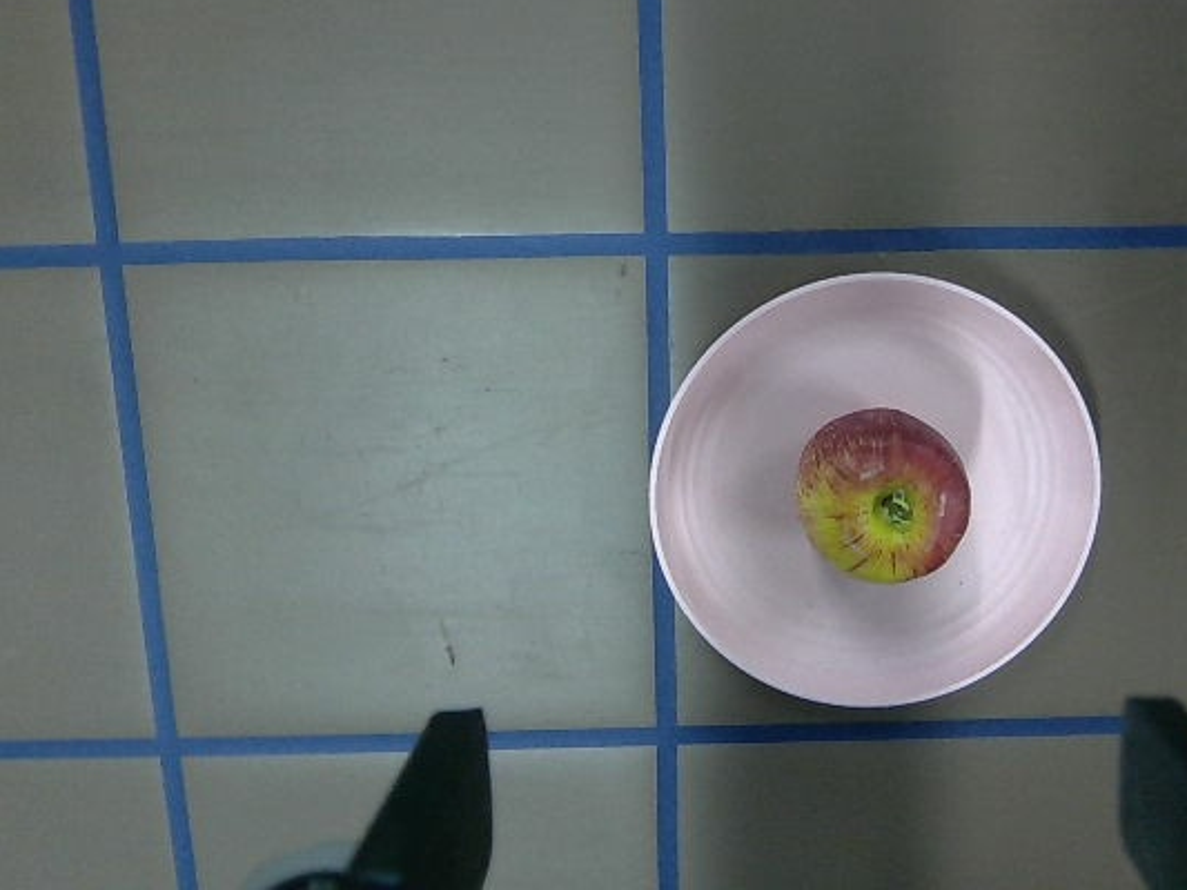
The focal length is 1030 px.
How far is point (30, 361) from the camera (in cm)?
46.4
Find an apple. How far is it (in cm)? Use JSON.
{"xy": [885, 499], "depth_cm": 40.8}
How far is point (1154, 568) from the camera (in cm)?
49.3
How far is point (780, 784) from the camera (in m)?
0.512
